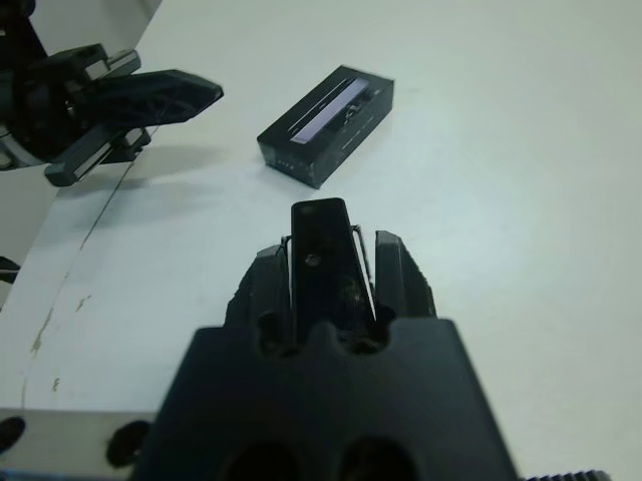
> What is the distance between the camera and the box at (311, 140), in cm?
21.5 centimeters.
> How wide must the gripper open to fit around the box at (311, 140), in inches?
2.2 inches.
